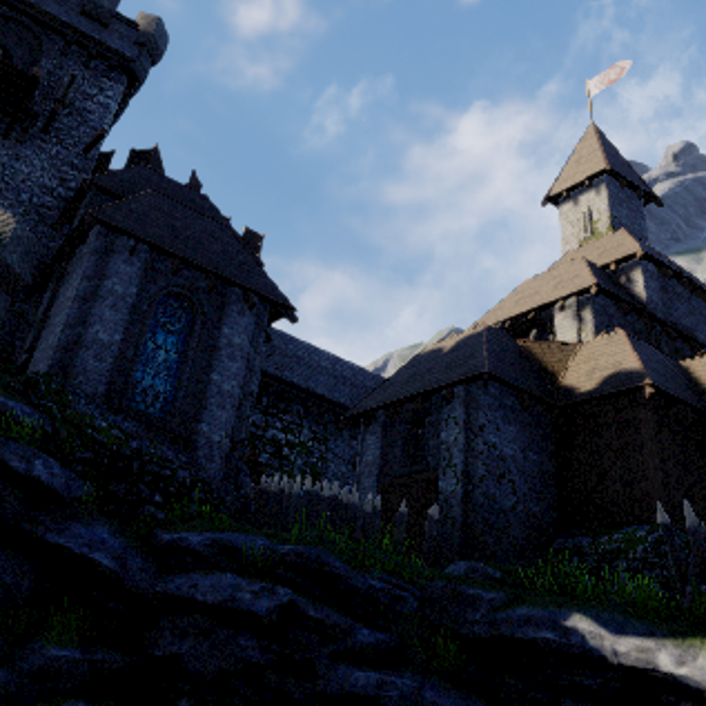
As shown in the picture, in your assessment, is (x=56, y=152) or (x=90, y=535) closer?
(x=90, y=535)

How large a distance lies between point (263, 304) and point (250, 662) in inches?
432

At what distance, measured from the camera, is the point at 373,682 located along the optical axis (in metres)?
13.7

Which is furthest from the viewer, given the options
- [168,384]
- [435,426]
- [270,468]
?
[270,468]

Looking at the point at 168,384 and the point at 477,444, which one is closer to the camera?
the point at 168,384

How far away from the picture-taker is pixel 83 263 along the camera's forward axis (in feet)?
63.2

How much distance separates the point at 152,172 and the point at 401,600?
59.5 ft

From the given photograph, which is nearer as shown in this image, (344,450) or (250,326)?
(250,326)

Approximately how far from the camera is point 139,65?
28.1 meters

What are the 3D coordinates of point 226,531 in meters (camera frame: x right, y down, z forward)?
(-2.81, 3.70, 15.82)

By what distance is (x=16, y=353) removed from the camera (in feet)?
74.4

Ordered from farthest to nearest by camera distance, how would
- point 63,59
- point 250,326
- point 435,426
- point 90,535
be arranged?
point 63,59 > point 435,426 > point 250,326 > point 90,535

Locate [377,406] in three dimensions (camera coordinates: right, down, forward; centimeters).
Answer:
(67, 170, 2597)

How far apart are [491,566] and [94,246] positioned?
41.7 ft

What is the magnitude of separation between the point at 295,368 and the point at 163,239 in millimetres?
17695

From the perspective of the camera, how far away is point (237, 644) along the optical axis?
14.1 meters

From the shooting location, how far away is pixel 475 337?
25.8 metres

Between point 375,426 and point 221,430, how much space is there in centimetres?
756

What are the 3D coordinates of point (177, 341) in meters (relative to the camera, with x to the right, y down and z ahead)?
(-5.18, -0.34, 20.50)

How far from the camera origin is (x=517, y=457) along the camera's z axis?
22923 mm

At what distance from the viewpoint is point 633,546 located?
2030 centimetres

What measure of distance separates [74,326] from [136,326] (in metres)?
1.80

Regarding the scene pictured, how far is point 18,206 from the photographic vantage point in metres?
23.8
